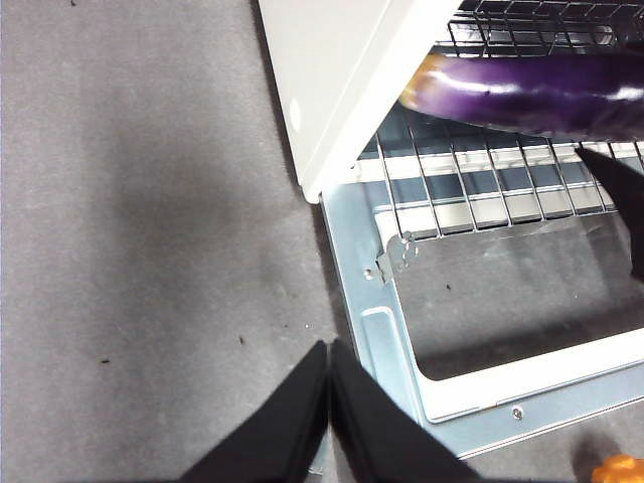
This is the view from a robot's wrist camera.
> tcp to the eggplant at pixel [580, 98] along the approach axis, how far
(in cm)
17.1 cm.
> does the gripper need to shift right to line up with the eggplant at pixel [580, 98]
Yep.
